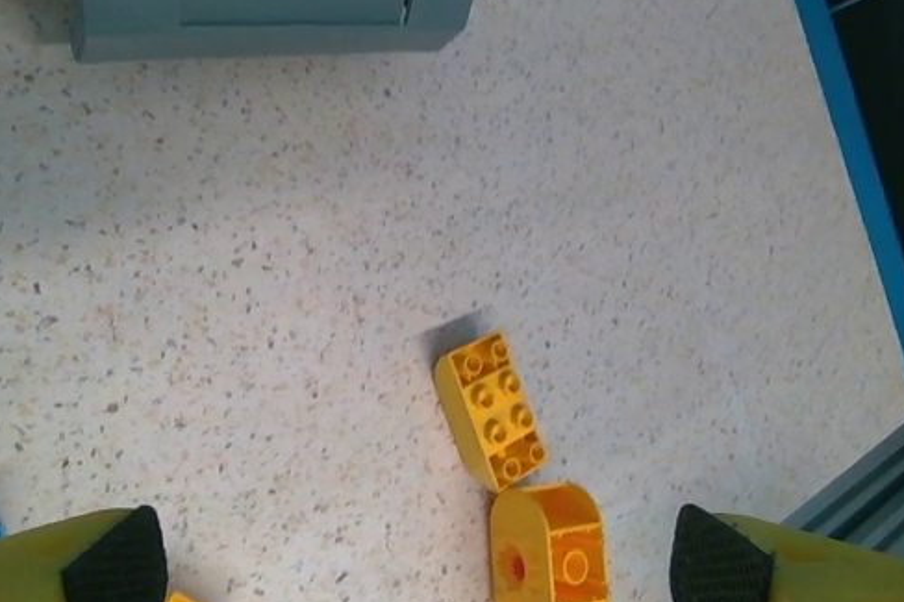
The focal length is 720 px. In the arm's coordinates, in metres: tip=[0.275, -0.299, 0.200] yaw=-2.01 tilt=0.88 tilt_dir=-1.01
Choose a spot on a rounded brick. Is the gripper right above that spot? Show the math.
Rounded brick: pixel (549, 536)
Spot straight below the gripper: (125, 485)
Gap right in the image ≈ 0.153 m
Gap up in the image ≈ -0.020 m
Image right, in the arm's axes = (cos(yaw), sin(yaw)) = (cos(-2.01), sin(-2.01)) = (-0.425, -0.905)
Image up, in the arm's axes = (-sin(yaw), cos(yaw)) = (0.905, -0.425)
Move = gap right * image right + gap up * image up = 0.153 * (-0.425, -0.905) + (-0.020) * (0.905, -0.425) = (-0.083, -0.130) m
Target = tip + move = (0.275, -0.299) + (-0.083, -0.130) = (0.192, -0.429) m
Distance to move = sqrt((-0.083)^2 + (-0.130)^2) = 0.154 m
Lined up (within 0.02 m)? 0.154 >= 0.02, so no
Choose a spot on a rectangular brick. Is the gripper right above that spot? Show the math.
Rectangular brick: pixel (491, 408)
Spot straight below the gripper: (125, 485)
Gap right in the image ≈ 0.141 m
Gap up in the image ≈ 0.031 m
Image right, in the arm's axes = (cos(yaw), sin(yaw)) = (cos(-2.01), sin(-2.01)) = (-0.425, -0.905)
Image up, in the arm's axes = (-sin(yaw), cos(yaw)) = (0.905, -0.425)
Move = gap right * image right + gap up * image up = 0.141 * (-0.425, -0.905) + 0.031 * (0.905, -0.425) = (-0.032, -0.141) m
Target = tip + move = (0.275, -0.299) + (-0.032, -0.141) = (0.243, -0.440) m
Distance to move = sqrt((-0.032)^2 + (-0.141)^2) = 0.145 m
Lined up (within 0.02 m)? 0.145 >= 0.02, so no
